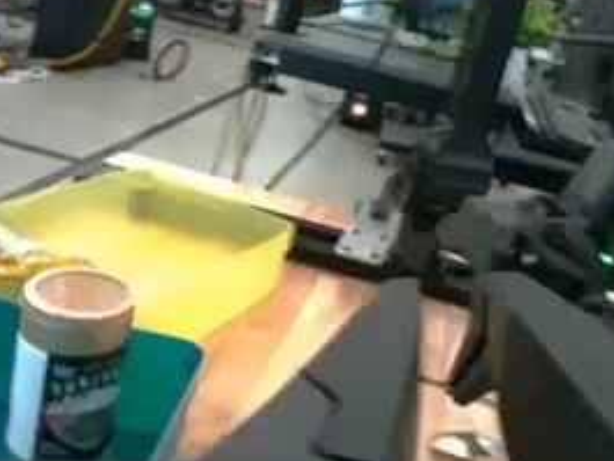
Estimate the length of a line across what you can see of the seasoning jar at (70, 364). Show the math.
Physical size ≈ 5.4 cm
Opposite edges: (13, 359), (119, 370)
Apparent size = √((119 − 13)² + (370 − 359)²) = 107 px
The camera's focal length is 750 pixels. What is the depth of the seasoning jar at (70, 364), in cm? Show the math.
Distance = focal length × physical size / apparent size = 750 × 5.4 / 107 = 37.9 cm
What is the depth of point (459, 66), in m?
0.72
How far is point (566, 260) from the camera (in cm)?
47.1
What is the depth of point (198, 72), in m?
5.19
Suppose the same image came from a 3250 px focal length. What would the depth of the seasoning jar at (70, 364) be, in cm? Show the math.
Distance = focal length × physical size / apparent size = 3250 × 5.4 / 107 = 164.0 cm
